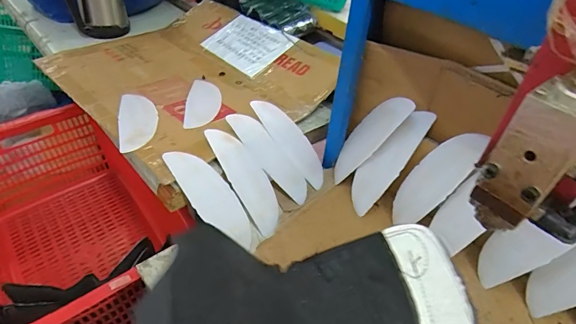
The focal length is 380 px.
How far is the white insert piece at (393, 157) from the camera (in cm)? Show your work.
Edge pixels: (433, 113), (353, 208)
Actual size ≈ 20.1 cm
Apparent size = √((433 − 353)² + (208 − 113)²) = 124 px
Depth = focal length × actual size / apparent size = 380 × 20.1 / 124 = 61.6 cm
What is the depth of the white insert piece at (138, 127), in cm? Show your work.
Edge pixels: (133, 94), (133, 151)
Actual size ≈ 10.2 cm
Apparent size = 151 − 94 = 57 px
Depth = focal length × actual size / apparent size = 380 × 10.2 / 57 = 68.0 cm
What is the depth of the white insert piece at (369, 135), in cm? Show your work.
Edge pixels: (412, 100), (334, 183)
Actual size ≈ 19.1 cm
Apparent size = √((412 − 334)² + (183 − 100)²) = 114 px
Depth = focal length × actual size / apparent size = 380 × 19.1 / 114 = 63.7 cm
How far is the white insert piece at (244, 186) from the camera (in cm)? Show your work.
Edge pixels: (207, 129), (271, 235)
Actual size ≈ 20.4 cm
Apparent size = √((271 − 207)² + (235 − 129)²) = 124 px
Depth = focal length × actual size / apparent size = 380 × 20.4 / 124 = 62.5 cm
